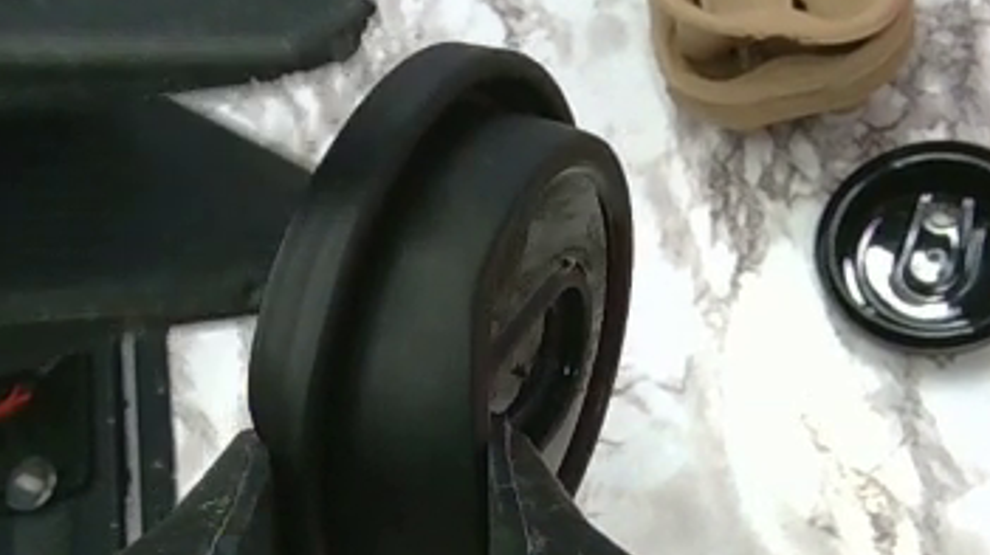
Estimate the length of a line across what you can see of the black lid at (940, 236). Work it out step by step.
Physical span ≈ 8.8 cm
Edge pixels: (888, 341), (984, 150)
Span in the image = sqrt((984 - 888)^2 + (341 - 150)^2) = 214 px
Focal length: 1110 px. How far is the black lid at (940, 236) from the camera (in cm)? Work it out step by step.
Depth = focal length * physical span / span in the image = 1110 * 8.8 / 214 = 45.6 cm
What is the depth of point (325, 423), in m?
0.14
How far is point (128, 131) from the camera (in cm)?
16.2
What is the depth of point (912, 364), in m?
0.44
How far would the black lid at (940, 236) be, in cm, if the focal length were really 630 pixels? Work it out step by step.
Depth = focal length * physical span / span in the image = 630 * 8.8 / 214 = 25.9 cm
